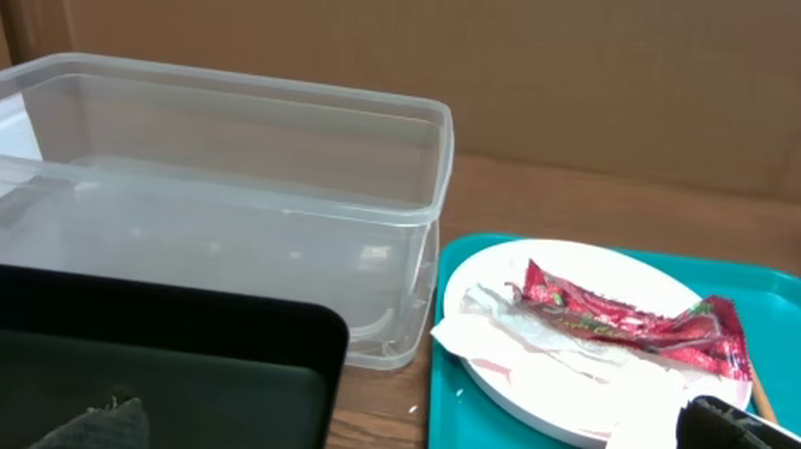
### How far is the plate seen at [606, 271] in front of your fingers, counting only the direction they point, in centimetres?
approximately 28 centimetres

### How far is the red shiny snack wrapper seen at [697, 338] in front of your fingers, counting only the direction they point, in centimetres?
approximately 17 centimetres

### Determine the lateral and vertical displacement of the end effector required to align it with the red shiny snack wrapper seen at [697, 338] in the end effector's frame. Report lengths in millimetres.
right: 155 millimetres, down: 120 millimetres

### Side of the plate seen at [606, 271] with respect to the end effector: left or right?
right

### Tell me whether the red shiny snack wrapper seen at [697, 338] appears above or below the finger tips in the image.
above

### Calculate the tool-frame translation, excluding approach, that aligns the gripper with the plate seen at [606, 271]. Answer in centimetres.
right: 14 centimetres, down: 14 centimetres

